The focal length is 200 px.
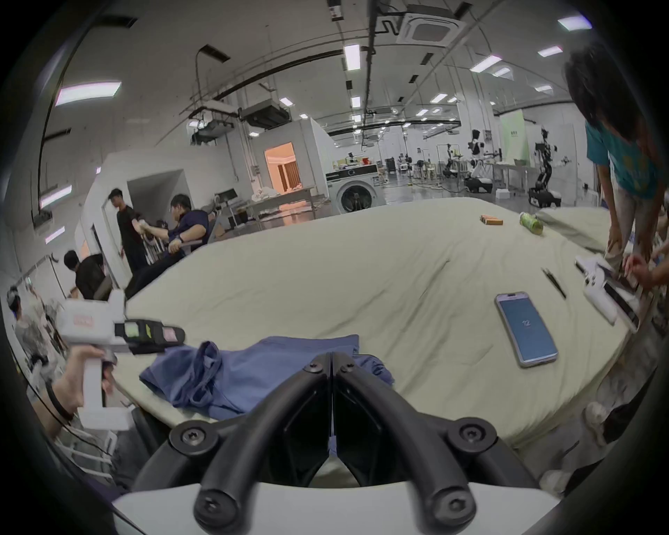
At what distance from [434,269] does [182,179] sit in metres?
6.506

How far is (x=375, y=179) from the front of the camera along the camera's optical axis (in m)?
2.028

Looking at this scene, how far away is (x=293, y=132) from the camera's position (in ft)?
19.287

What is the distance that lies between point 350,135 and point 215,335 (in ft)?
27.893

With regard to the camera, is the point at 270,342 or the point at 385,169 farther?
the point at 385,169

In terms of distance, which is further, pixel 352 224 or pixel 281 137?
pixel 281 137

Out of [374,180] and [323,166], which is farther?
[323,166]

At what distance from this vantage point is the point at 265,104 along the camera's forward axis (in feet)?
13.971

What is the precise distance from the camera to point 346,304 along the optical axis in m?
0.390

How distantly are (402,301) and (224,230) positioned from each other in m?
6.735

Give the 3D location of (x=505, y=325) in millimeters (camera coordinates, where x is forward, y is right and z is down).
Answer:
(228, 271, 92)

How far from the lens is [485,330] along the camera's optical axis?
9.41 inches

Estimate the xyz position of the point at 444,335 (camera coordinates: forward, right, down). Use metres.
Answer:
(0.262, 0.167, 0.103)

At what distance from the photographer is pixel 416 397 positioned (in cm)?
19.3

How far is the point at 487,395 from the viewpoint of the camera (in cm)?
15.7

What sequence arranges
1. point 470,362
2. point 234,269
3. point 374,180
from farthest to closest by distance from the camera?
point 374,180 > point 234,269 > point 470,362

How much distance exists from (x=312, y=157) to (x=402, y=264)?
23.189 feet

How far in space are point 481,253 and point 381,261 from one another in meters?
0.279

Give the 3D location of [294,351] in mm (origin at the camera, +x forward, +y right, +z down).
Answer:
(300, -65, 135)

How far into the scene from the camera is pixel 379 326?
318 mm

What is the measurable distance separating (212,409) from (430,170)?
28.119 ft

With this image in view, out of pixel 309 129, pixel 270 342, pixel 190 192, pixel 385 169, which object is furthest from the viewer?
pixel 385 169

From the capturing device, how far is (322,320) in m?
0.363
